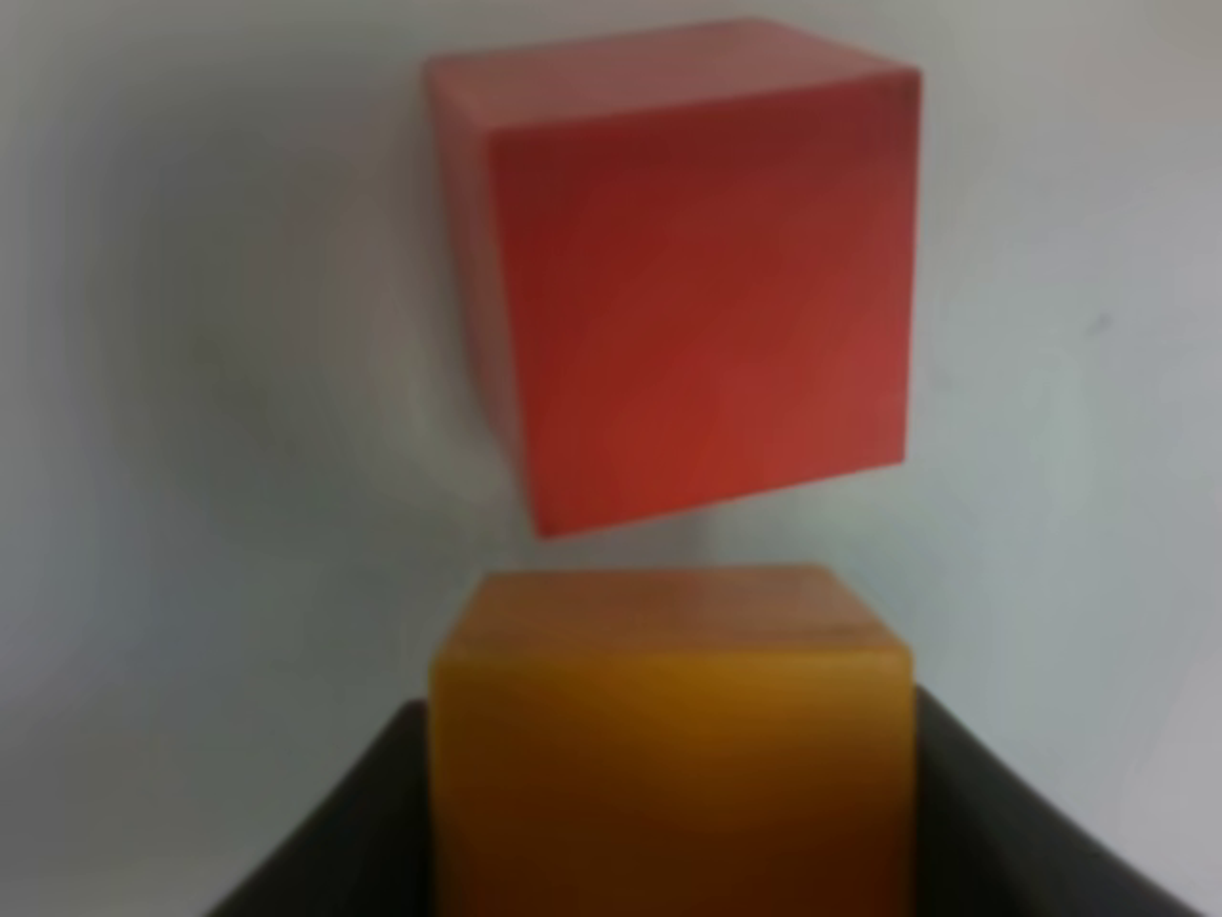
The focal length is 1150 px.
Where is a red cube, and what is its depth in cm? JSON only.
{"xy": [680, 205], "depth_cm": 10.0}
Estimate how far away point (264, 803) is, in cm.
15.9
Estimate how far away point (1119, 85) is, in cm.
15.1
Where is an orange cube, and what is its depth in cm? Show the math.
Location: (690, 740)
Endpoints: (430, 742), (913, 742)
Size in the image = 913 - 430 = 483 px
Physical size: about 4.3 cm
Distance from the camera = focal length * physical size / size in the image = 1150 * 4.3 / 483 = 10.2 cm
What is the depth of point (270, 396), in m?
0.13
